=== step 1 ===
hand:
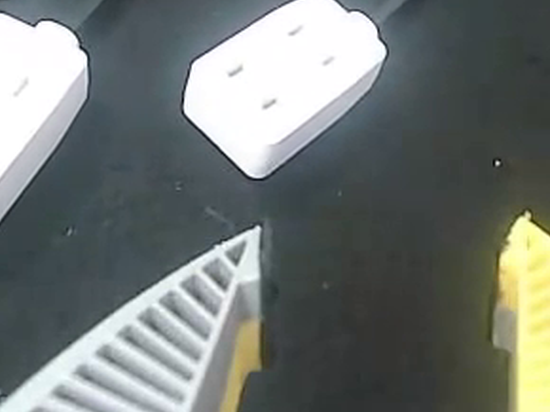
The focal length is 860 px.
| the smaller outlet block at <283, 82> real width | 32 mm. |
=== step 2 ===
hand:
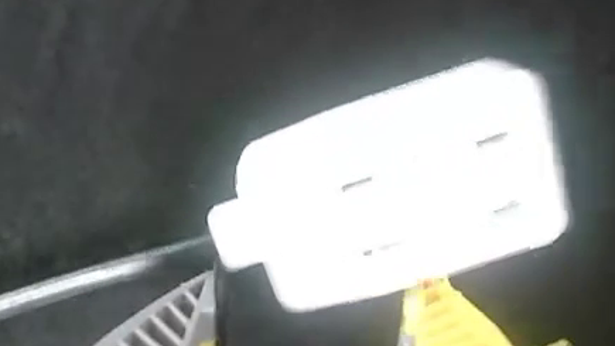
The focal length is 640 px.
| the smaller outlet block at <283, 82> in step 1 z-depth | 212 mm. |
